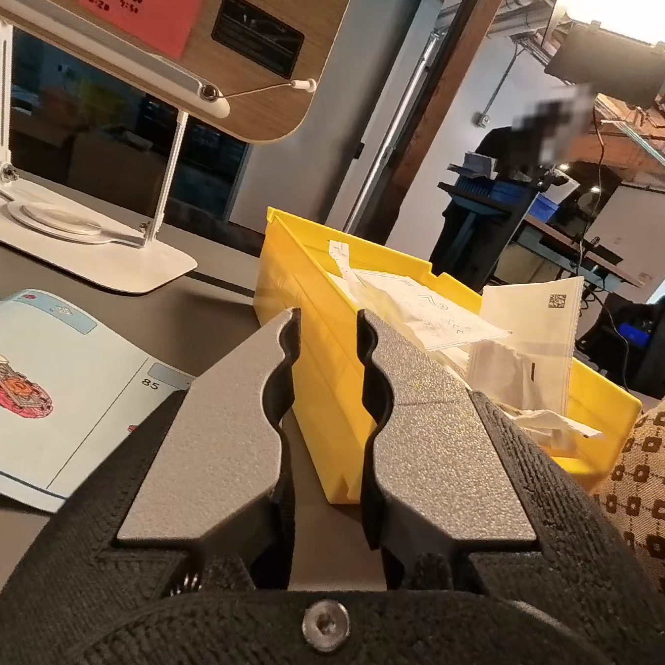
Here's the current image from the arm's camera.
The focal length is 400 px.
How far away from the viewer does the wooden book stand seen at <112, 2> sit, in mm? roughly 320 millimetres
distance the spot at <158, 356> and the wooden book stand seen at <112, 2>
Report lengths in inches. roughly 11.1 inches
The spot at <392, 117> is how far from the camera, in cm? roughly 399.2 centimetres
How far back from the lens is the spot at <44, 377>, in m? roughly 0.194 metres
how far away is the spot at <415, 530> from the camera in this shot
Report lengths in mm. roughly 66 millimetres
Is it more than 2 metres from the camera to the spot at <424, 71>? yep
